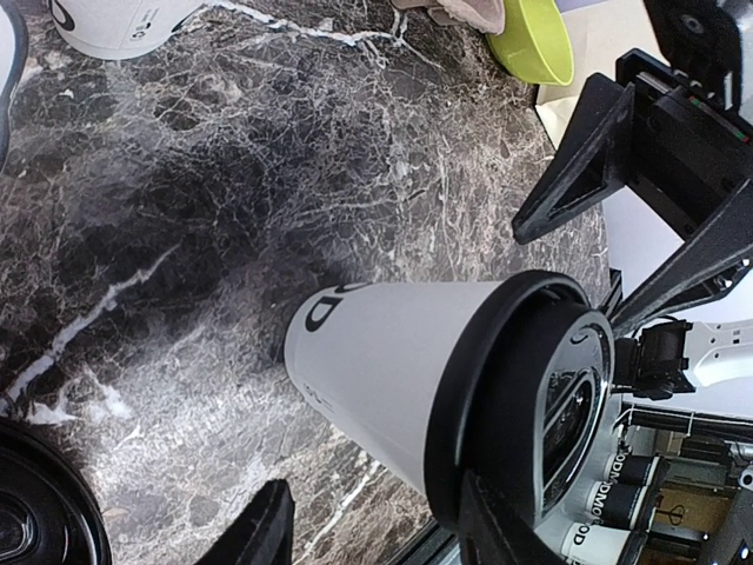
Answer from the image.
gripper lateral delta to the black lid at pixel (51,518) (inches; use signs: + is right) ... -4.6
